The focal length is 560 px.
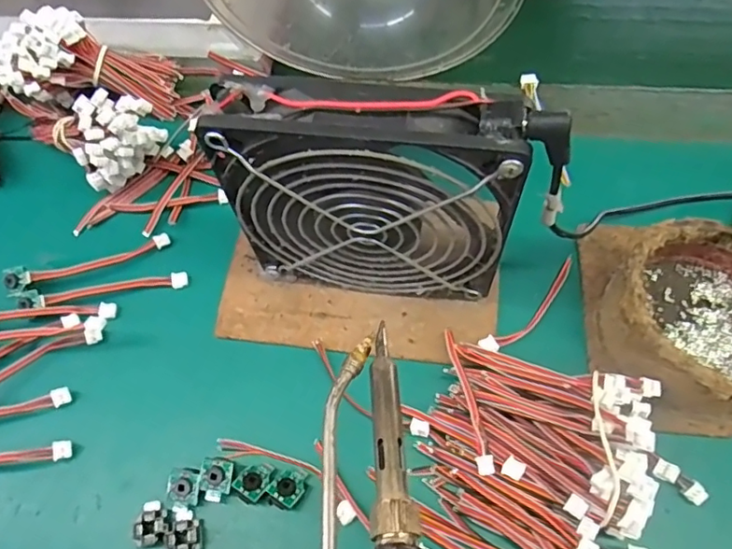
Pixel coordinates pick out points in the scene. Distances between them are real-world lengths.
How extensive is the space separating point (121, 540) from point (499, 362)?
19.1cm

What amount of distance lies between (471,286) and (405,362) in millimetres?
51

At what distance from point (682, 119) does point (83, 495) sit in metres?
0.387

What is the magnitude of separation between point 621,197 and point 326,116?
0.196 meters

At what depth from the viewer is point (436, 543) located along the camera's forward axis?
0.790 ft

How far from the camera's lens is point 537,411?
0.246 m

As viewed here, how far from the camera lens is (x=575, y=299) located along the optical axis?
290 millimetres

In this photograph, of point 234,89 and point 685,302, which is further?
point 685,302

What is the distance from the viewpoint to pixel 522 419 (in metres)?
0.248

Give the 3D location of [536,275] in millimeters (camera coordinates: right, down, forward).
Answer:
(91, 1, 297)

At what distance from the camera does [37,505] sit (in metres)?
0.260

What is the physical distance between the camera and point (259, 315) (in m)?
0.294

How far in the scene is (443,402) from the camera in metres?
0.266

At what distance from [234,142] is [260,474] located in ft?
0.483

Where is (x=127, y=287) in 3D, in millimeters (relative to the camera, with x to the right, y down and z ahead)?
(-131, 7, 305)

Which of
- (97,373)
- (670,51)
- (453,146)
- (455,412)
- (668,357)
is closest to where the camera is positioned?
(453,146)

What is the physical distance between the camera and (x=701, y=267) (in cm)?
28.8

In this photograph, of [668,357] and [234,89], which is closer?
[234,89]

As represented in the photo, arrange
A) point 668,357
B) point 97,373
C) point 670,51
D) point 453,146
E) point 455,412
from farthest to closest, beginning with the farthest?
1. point 670,51
2. point 97,373
3. point 455,412
4. point 668,357
5. point 453,146

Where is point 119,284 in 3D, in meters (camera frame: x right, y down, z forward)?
(-0.135, 0.005, 0.306)

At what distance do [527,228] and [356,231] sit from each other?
0.115 meters

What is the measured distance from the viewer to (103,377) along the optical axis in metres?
0.288
